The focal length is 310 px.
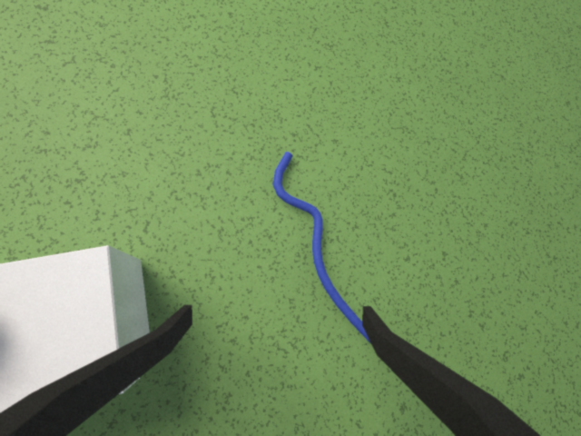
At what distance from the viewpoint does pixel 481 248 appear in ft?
0.85

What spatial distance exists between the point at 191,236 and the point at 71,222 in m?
0.08

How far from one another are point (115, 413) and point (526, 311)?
30.8 centimetres

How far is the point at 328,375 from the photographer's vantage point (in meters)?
0.21

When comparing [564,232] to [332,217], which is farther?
[564,232]

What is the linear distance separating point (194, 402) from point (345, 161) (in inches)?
8.00

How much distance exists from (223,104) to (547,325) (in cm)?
32.1

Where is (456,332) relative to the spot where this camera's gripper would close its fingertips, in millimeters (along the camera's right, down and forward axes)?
(134, 38, 79)

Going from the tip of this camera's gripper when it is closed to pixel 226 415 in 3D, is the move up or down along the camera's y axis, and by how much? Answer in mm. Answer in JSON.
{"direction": "down", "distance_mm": 74}

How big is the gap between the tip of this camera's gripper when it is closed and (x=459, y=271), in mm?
172

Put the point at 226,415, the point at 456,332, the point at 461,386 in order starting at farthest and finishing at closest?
the point at 456,332 → the point at 226,415 → the point at 461,386

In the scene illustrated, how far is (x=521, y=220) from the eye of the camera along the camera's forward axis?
0.28 m

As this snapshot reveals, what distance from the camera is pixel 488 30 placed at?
1.083 ft

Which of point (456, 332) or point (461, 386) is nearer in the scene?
point (461, 386)

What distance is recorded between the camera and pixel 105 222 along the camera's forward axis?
207mm

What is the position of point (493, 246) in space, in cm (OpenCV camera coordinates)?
(17.3, 2.4, 26.3)

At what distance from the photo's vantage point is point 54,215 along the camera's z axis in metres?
0.20

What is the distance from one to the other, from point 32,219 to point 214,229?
11.5 centimetres

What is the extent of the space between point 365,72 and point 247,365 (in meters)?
0.26

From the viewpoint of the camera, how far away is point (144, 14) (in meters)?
0.25

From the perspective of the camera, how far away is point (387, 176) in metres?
0.26

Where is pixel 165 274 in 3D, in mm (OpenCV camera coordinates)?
(-84, 38, 207)

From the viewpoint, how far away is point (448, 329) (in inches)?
9.32

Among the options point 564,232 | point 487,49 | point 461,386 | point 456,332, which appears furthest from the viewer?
point 487,49

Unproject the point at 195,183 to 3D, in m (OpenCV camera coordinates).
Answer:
(-0.070, -0.026, 0.226)

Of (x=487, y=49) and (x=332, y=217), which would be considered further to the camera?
(x=487, y=49)

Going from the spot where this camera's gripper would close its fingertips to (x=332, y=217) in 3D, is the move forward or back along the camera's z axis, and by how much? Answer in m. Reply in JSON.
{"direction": "forward", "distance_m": 0.082}
